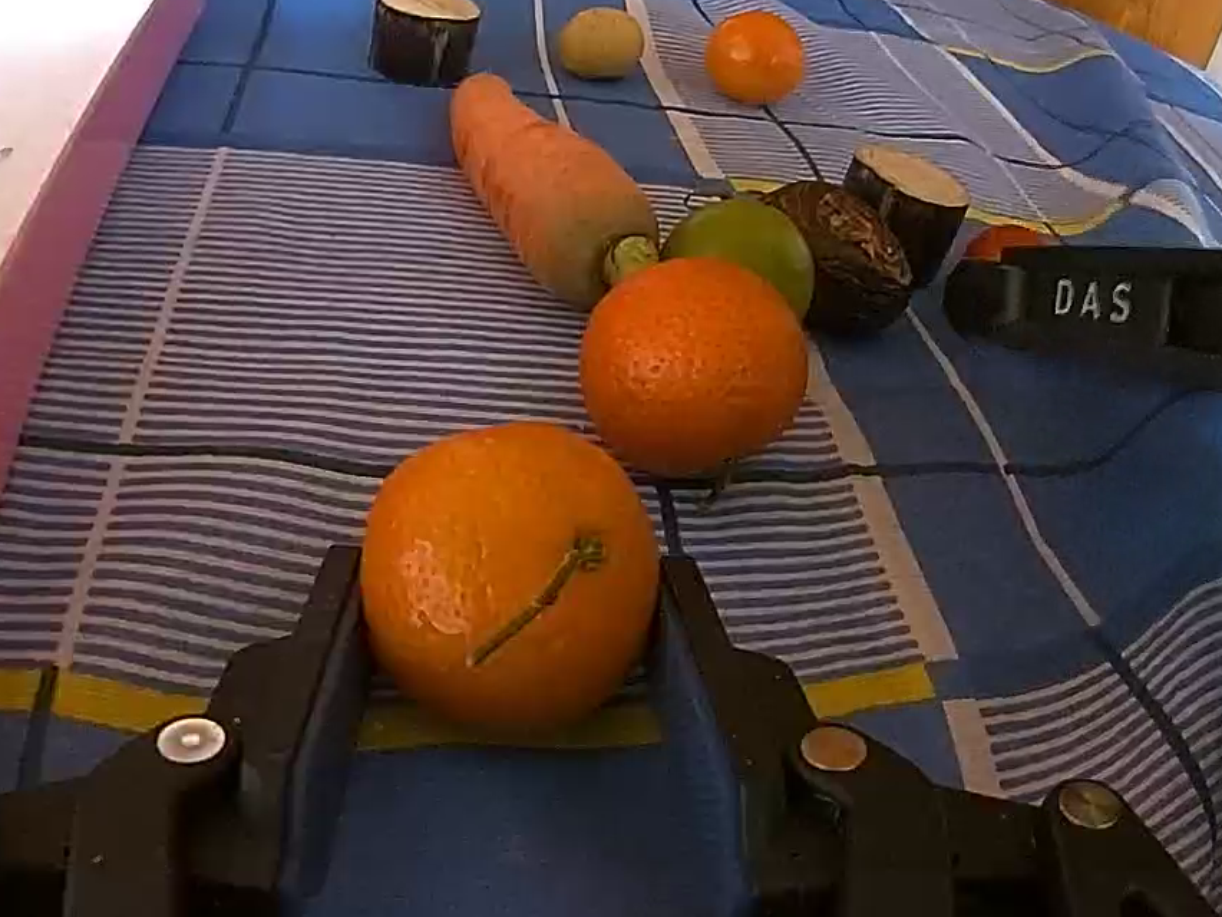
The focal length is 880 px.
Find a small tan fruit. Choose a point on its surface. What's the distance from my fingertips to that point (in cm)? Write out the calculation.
Where the fingertips would meet: pixel (500, 573), depth ≈ 13.1 cm
Small tan fruit: pixel (600, 42), depth ≈ 27.4 cm
Forward = object depth - fingertip depth = 27.4 - 13.1 = 14.3 cm
Right of the fingertips ≈ 3.2 cm
Down from the fingertips ≈ -13.3 cm
Distance = √(forward² + right² + down²) = √(14.3² + 3.2² + (-13.3)²) = 19.8 cm
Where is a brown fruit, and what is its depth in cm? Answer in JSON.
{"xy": [848, 257], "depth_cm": 18.3}
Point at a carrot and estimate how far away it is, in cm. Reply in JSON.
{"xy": [547, 185], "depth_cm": 18.1}
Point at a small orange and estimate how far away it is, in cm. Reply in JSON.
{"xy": [755, 56], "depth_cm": 27.5}
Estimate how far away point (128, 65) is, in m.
0.181
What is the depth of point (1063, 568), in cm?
14.3
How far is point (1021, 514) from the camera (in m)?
0.154
